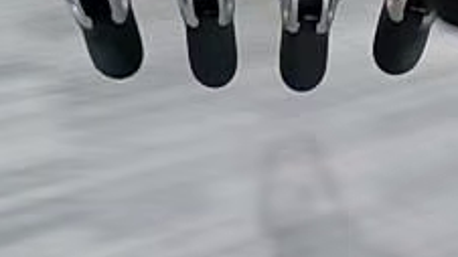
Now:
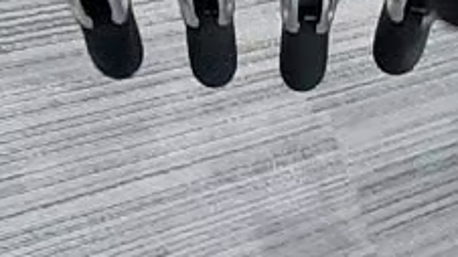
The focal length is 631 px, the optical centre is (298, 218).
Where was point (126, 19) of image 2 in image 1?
on the gripper
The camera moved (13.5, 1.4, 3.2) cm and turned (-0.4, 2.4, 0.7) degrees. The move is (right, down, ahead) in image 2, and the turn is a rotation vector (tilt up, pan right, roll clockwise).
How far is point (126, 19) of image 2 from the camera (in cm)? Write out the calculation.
In image 1: it moves with the camera, so can't triangulate
Depth ~ 15.3 cm
